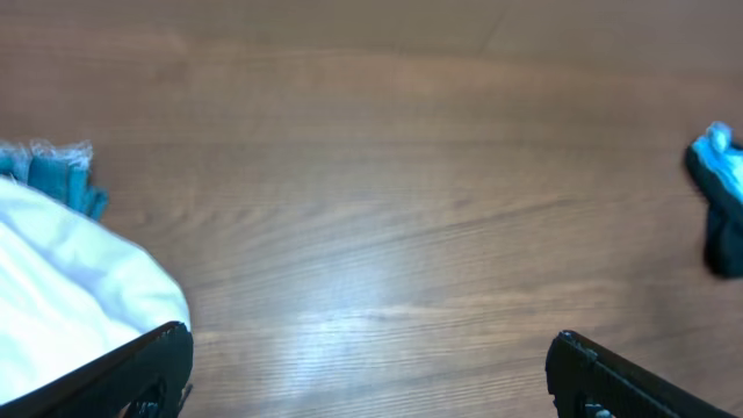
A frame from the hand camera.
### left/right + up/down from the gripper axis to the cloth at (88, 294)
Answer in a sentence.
It's 194 mm left and 93 mm down.

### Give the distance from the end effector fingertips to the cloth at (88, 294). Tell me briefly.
Around 253 mm, I'd say.

